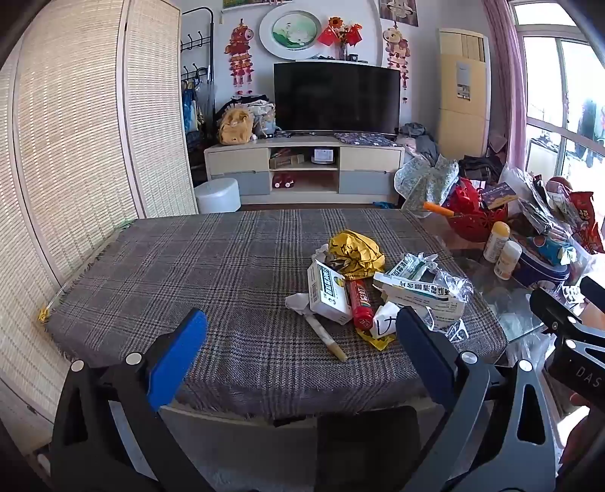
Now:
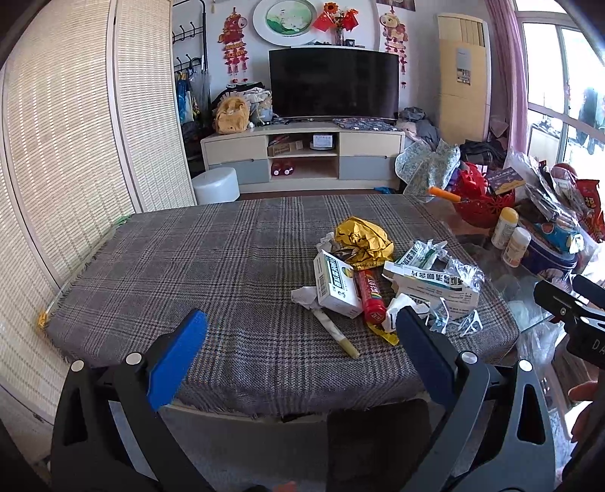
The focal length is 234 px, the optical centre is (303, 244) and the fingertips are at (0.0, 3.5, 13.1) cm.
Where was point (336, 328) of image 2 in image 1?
[326, 333]
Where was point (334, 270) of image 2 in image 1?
[326, 278]
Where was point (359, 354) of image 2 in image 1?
[347, 357]
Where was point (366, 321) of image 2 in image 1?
[355, 327]
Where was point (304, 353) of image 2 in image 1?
[296, 355]
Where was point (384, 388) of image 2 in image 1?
[371, 391]
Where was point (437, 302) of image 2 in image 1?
[424, 311]
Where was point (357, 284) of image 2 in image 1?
[348, 293]
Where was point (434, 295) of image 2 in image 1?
[421, 304]
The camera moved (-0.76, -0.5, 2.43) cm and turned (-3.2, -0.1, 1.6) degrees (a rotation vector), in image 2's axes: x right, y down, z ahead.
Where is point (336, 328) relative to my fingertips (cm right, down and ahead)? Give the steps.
Match in image 1: (326, 333)
Lens distortion: small
With the camera's turn undone = (326, 333) rotated by (3.2, 0.1, -1.6) degrees = (328, 318)
Shift in y = 318 - 328 = -10 px
Pixels from centre = 318 - 244 = 74 px
Depth = (focal length * move down - pixels from centre * move ahead) / shift = (234 * (-0.5) - 74 * 2.43) / (-10) = (-117 - 179.82) / (-10) = -296.82 / (-10) = 29.7 cm
Right of the camera: about 4.5 cm
Down from the camera: about 11.4 cm
From the fingertips = (right, down, depth) - fingertips = (4.5, 11.4, 29.7) - (0.0, 3.5, 13.1) = (4.5, 7.9, 16.6) cm
Between the fingers? no
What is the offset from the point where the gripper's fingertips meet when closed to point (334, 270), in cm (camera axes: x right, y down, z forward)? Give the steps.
Match in image 1: (326, 278)
Lens distortion: small
With the camera's turn undone = (326, 278) rotated by (3.2, 0.1, -1.6) degrees = (327, 264)
Shift in x = 327 - 334 = -7 px, too small to triangulate
Depth by eye: about 34.3 cm
Right of the camera = (x - centre x) * depth / focal length = (334 - 303) * 34.3 / 234 = 4.5 cm
Down from the camera = (y - centre y) * depth / focal length = (270 - 244) * 34.3 / 234 = 3.8 cm
From the fingertips = (right, down, depth) - fingertips = (4.5, 3.8, 34.3) - (0.0, 3.5, 13.1) = (4.5, 0.3, 21.2) cm
Between the fingers? no
